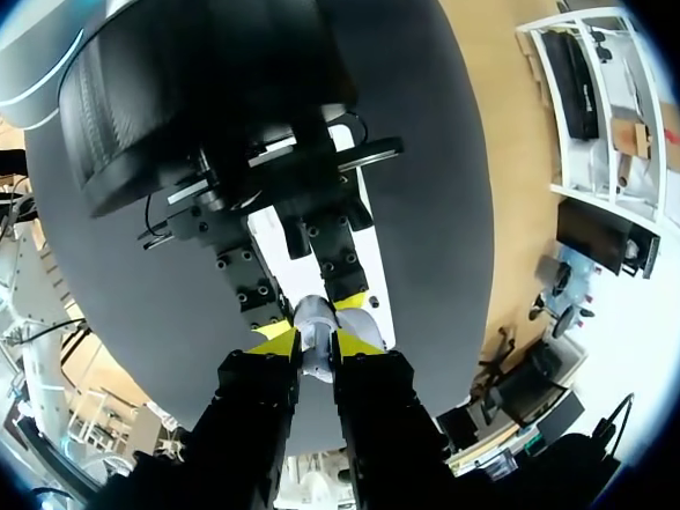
Input: I need to know: is the spot at pixel (372, 357) over 200 millimetres from the camera? Write 1 for yes and 0 for no.
Output: 0
Input: The spot at pixel (344, 304): more than 80 millimetres from the lens or not? Write 1 for yes and 0 for no.
Output: 1
Input: Please report the distance between the lens and the spot at pixel (273, 192). Report lengths in millimeters. Leave out the unit.
Output: 91
Input: Camera-wise, the spot at pixel (378, 362) or the spot at pixel (133, 317), which is closer?
Output: spot at pixel (378, 362)
Input: Identify the one closer to the camera: the spot at pixel (294, 149) or the spot at pixel (381, 305).
Output: spot at pixel (294, 149)
Input: Calculate the distance from the spot at pixel (344, 304) to the spot at pixel (294, 149). Report lengths in millimeters. Leave out the unit.
Output: 80
Input: Based on this photo, what's the distance between the spot at pixel (372, 357) and the spot at pixel (273, 192)? Report lengths in millimeters. Leave out the unit.
Output: 72
